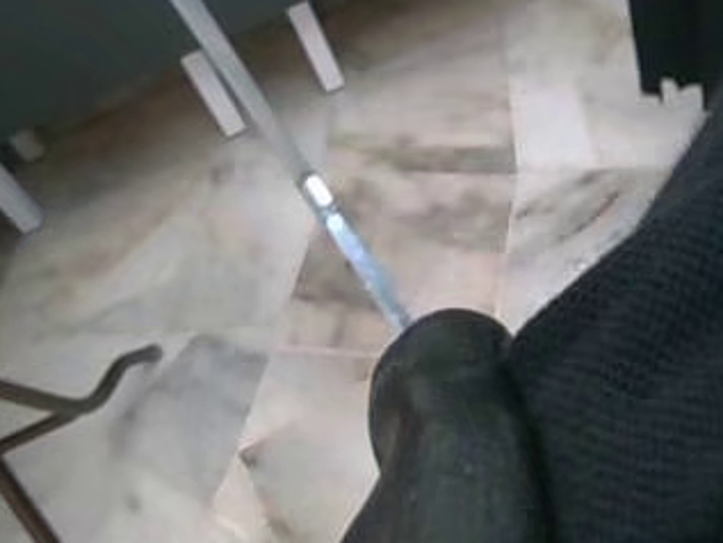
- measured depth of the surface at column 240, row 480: 106 cm
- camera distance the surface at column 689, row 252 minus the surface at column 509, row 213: -115 cm
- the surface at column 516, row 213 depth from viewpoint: 121 cm
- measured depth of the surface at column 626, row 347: 6 cm
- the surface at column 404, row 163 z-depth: 137 cm
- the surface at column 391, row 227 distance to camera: 128 cm
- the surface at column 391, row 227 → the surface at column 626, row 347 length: 122 cm
